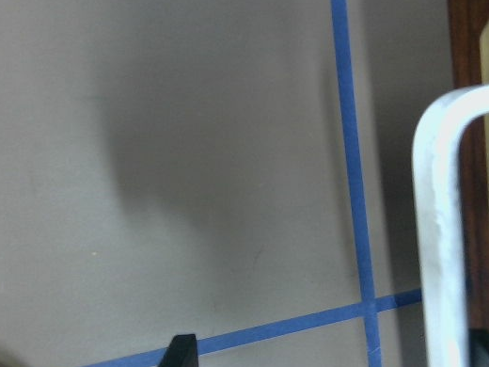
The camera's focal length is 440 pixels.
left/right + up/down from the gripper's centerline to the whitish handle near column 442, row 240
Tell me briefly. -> I'd say 3.3 centimeters right and 4.3 centimeters up.
